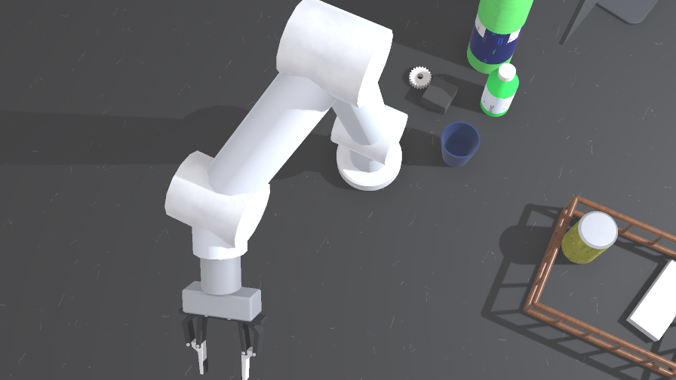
Would you say the can seen at (x=589, y=237) lies more than 2 ft from where the camera is? Answer yes or no. Yes.
I'd like the distance from the camera to the block seen at (x=439, y=95). Use feet. Round it. Just the number. 5
Can you measure the can seen at (x=589, y=237) to the bottle seen at (x=499, y=90) (feet)? Round it. Just the number. 1
Estimate depth: the gear seen at (x=422, y=74). Use feet. Round it. Just the number. 5
Depth reading at the bottle seen at (x=499, y=90) (feet)? Round it. Just the number. 4
